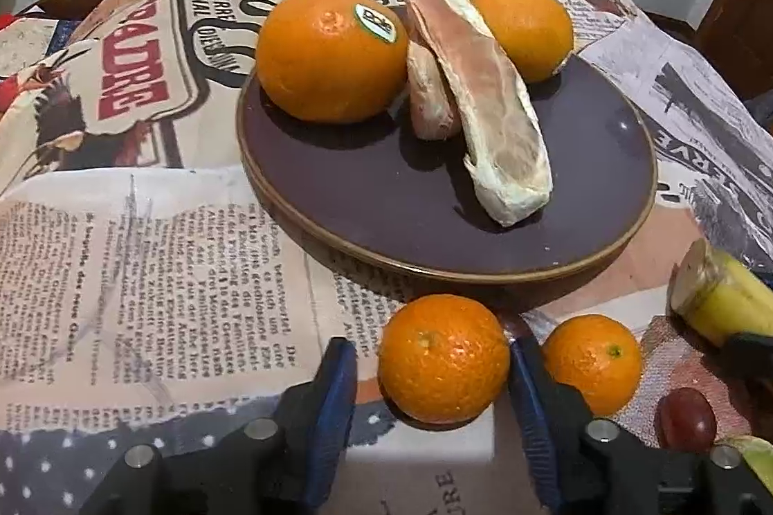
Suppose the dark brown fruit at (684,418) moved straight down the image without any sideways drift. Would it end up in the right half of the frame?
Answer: yes
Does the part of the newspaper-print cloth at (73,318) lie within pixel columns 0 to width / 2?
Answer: yes
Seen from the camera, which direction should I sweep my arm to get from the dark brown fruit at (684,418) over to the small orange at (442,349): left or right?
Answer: left
